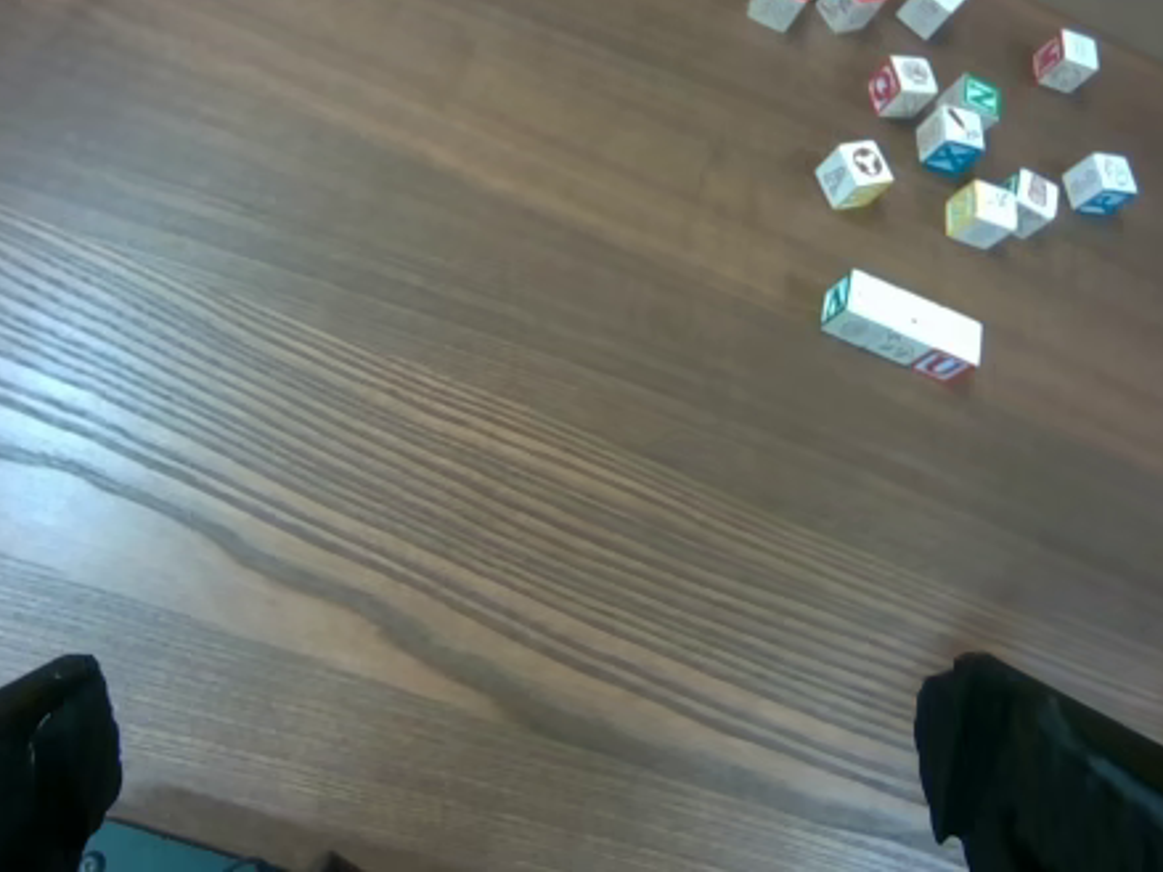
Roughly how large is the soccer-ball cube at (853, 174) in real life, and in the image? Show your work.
Actual size ≈ 4.0 cm
Endpoints: (840, 146), (868, 203)
Apparent size = sqrt((868 - 840)^2 + (203 - 146)^2) = 64 px
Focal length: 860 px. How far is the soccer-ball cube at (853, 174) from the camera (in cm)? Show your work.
Depth = focal length * actual size / apparent size = 860 * 4.0 / 64 = 53.8 cm
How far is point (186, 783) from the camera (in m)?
0.354
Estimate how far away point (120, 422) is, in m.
0.398
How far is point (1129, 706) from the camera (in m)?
0.480
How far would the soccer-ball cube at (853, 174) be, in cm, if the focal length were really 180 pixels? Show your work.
Depth = focal length * actual size / apparent size = 180 * 4.0 / 64 = 11.2 cm
